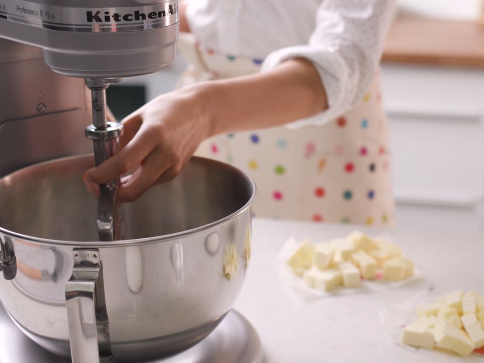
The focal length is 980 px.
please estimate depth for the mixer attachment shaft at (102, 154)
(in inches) 34.5 in
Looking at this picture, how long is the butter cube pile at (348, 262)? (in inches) 5.1 in
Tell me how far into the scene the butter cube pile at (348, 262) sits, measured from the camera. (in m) 1.040 m
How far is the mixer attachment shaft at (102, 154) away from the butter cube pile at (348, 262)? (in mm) 309 mm
